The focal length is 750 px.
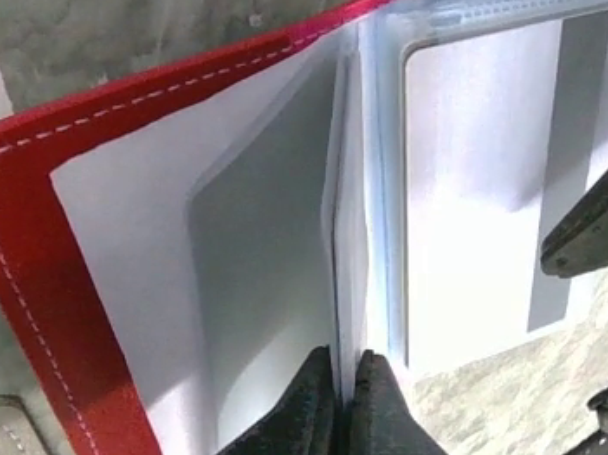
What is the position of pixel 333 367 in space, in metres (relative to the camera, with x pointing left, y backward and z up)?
(-0.005, -0.129, -0.024)

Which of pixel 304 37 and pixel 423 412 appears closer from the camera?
pixel 304 37

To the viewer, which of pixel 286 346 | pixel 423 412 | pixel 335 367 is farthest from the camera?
pixel 423 412

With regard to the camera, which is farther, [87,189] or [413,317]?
[413,317]

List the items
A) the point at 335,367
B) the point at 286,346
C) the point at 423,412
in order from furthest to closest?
the point at 423,412
the point at 286,346
the point at 335,367

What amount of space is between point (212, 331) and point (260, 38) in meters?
0.06

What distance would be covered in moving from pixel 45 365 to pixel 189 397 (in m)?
0.03

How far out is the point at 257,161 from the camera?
0.14m

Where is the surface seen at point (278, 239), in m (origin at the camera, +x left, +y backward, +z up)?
(0.005, -0.155, -0.003)

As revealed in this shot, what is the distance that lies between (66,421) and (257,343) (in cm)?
4.1

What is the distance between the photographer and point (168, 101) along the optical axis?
0.13 metres

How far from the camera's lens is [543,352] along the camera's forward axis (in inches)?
9.66

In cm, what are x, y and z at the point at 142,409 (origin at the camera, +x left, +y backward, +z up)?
(3.2, -15.4, -3.7)

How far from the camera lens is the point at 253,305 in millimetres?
159

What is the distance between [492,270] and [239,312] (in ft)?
0.20

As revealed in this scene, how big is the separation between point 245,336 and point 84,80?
6.4 centimetres

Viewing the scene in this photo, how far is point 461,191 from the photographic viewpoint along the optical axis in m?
0.16

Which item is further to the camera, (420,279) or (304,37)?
(420,279)

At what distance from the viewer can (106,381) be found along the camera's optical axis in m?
0.15

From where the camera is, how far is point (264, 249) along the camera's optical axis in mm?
154

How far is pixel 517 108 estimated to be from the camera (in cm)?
15.5

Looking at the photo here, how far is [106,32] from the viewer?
0.397ft

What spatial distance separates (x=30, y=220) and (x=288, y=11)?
57 mm
